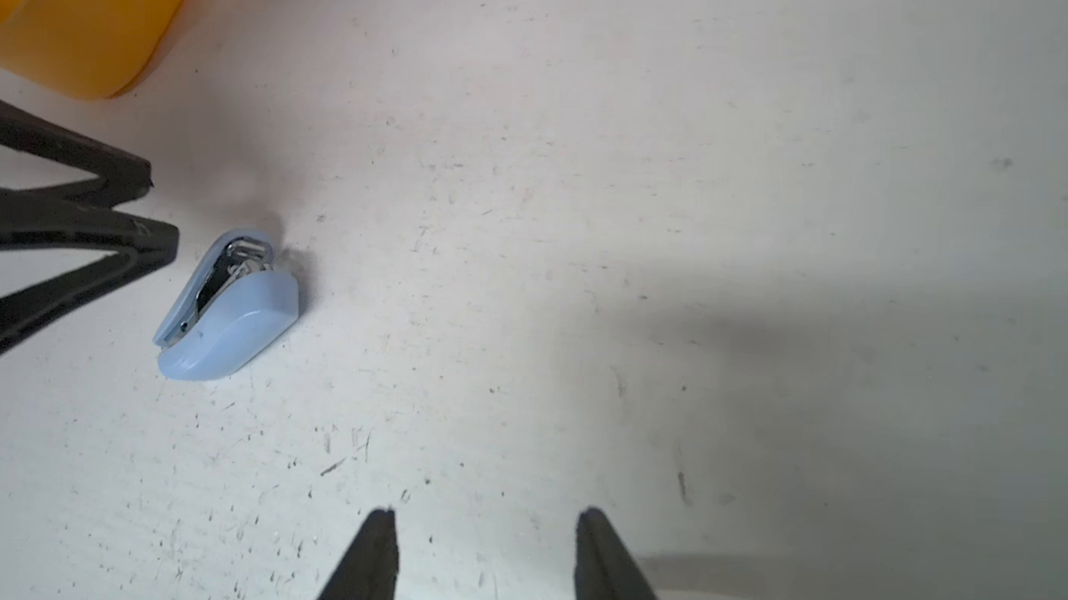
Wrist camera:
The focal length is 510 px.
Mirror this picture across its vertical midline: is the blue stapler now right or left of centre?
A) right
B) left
A)
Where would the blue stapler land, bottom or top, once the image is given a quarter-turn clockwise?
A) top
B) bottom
A)
